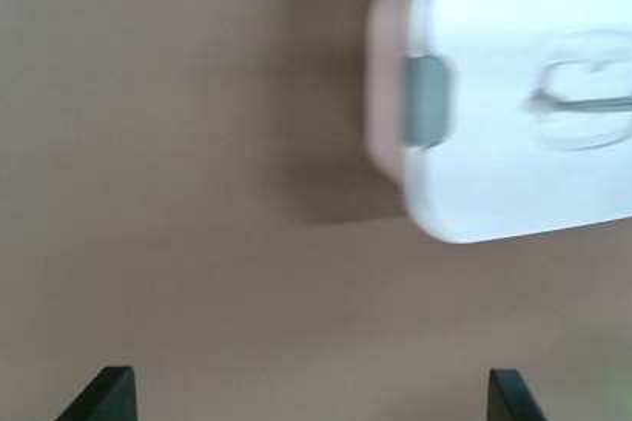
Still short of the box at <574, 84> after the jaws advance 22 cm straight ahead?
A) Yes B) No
A
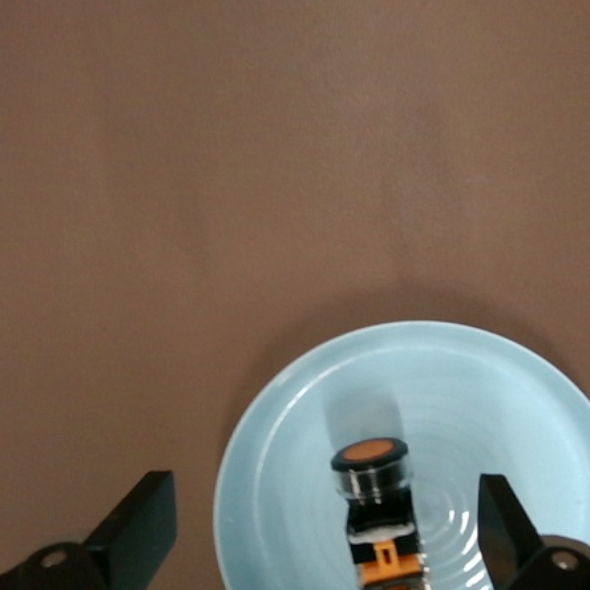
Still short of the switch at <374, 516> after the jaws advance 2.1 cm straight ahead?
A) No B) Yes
B
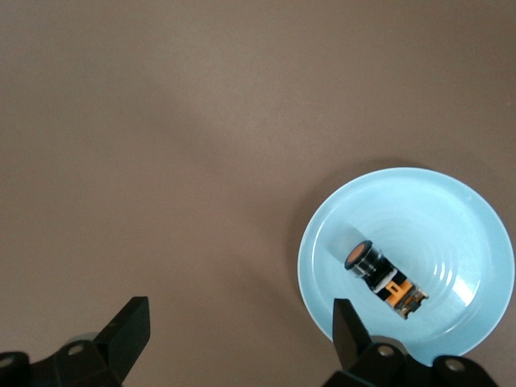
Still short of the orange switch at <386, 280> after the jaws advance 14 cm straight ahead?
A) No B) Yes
A
